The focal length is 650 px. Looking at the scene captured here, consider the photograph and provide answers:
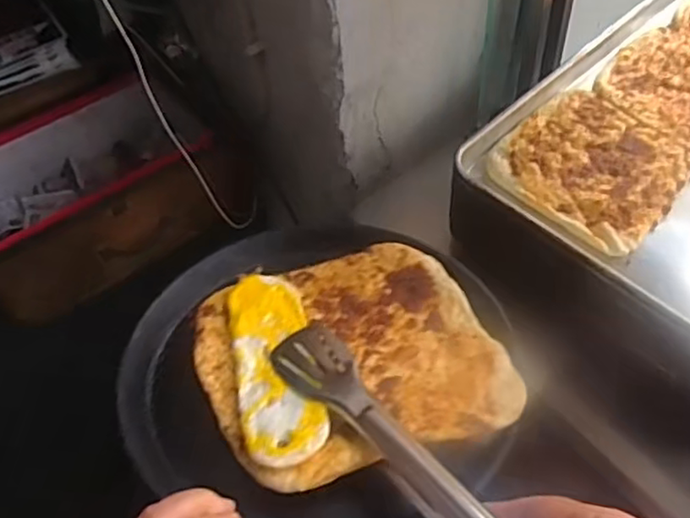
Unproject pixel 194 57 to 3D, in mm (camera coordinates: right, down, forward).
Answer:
(-185, -250, 822)

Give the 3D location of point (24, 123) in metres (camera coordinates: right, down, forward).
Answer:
(-0.414, -0.177, 0.885)

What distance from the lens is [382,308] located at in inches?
18.62

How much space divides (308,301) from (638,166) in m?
0.394

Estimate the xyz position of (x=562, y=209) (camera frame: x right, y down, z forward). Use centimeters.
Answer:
(21.4, -4.9, 62.0)

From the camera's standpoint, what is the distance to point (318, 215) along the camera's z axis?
2.914 ft

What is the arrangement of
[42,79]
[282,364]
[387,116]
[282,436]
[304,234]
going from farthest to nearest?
1. [42,79]
2. [387,116]
3. [304,234]
4. [282,364]
5. [282,436]

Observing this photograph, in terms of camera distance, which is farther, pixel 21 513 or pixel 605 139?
pixel 21 513

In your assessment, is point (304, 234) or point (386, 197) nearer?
point (304, 234)

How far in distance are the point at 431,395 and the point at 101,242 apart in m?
0.555

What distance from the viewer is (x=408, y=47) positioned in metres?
0.717

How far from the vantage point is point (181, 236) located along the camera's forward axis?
0.881m

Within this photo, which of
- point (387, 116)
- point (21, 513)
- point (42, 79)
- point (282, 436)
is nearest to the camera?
point (282, 436)

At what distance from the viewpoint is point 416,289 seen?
0.480 metres

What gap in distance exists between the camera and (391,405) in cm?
39.9

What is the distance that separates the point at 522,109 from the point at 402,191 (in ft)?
0.717

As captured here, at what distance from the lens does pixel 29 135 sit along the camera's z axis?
2.923 ft

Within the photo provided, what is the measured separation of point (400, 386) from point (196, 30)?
56.9cm

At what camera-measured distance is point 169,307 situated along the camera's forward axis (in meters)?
0.474

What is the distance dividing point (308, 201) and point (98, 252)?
0.877 ft

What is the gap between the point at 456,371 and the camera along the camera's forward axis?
421 millimetres

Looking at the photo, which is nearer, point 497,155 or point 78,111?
point 497,155

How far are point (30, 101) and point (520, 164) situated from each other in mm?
628
